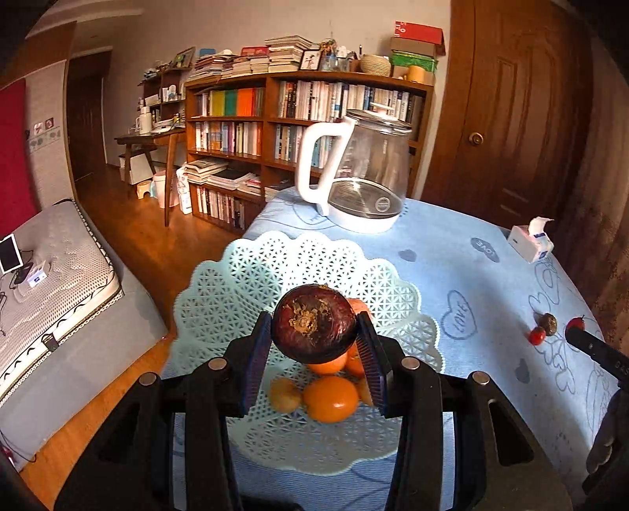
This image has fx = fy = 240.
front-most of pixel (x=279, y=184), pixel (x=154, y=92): pixel (x=279, y=184)
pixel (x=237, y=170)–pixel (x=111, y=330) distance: 55.7 inches
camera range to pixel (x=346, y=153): 13.4 inches
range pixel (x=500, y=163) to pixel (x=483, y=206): 10.0 inches
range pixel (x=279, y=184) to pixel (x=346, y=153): 45.5 inches
